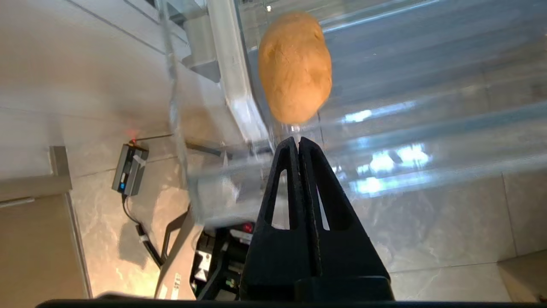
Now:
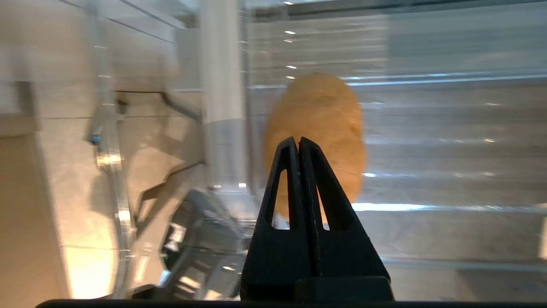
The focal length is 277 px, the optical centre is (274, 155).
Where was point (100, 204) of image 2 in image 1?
[128, 251]
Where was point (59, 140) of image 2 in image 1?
[89, 194]
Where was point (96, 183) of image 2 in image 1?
[124, 230]
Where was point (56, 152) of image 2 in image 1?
[86, 207]
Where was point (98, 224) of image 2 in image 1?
[128, 272]
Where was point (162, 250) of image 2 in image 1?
[192, 281]
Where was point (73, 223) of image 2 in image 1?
[104, 276]
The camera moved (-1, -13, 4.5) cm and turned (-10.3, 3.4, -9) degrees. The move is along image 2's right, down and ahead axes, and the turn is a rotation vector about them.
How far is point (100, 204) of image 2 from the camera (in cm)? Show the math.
In image 1: (128, 251)
Lens distortion: small
With the camera's turn undone = (128, 251) rotated by (10.3, -3.4, 9) degrees = (103, 176)
Shift in y = 176 - 204 = -28 px
Pixels from centre = 176 - 155 = 21 px
Depth = (focal length * move down - pixels from centre * move ahead) / shift = (277 * (-13) - 21 * 4.5) / (-28) = (-3601 - 94.5) / (-28) = -3695.5 / (-28) = 132.0 cm
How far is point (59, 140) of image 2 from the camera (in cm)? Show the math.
In image 1: (89, 194)
Lens distortion: small
With the camera's turn undone = (89, 194) rotated by (10.3, -3.4, 9) degrees = (64, 113)
Shift in y = 113 - 140 = -27 px
Pixels from centre = 113 - 155 = -42 px
Depth = (focal length * move down - pixels from centre * move ahead) / shift = (277 * (-13) - (-42) * 4.5) / (-27) = (-3601 - (-189)) / (-27) = -3412 / (-27) = 126.4 cm
